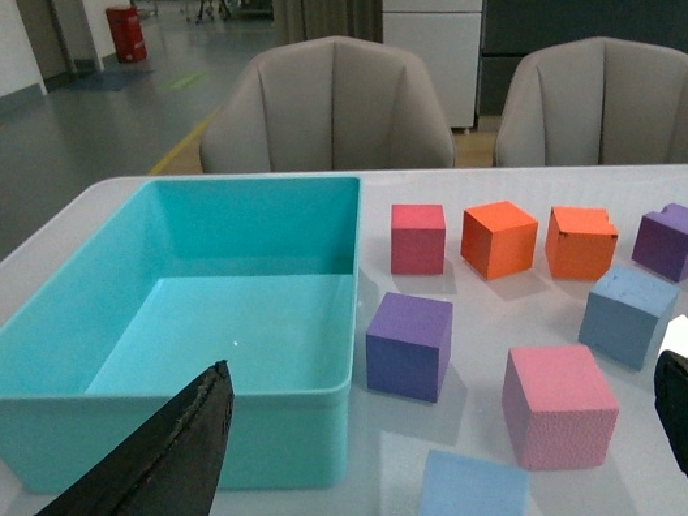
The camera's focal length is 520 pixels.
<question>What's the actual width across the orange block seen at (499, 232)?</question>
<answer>The true width of the orange block seen at (499, 232) is 8.0 cm.</answer>
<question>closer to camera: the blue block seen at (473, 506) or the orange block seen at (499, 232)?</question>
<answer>From the camera's viewpoint, the closer of the blue block seen at (473, 506) and the orange block seen at (499, 232) is the blue block.</answer>
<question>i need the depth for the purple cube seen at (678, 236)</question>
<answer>The purple cube seen at (678, 236) appears at a camera distance of 54.7 cm.</answer>
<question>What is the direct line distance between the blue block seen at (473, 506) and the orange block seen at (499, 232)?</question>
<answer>The straight-line distance between the blue block seen at (473, 506) and the orange block seen at (499, 232) is 31.6 cm.</answer>
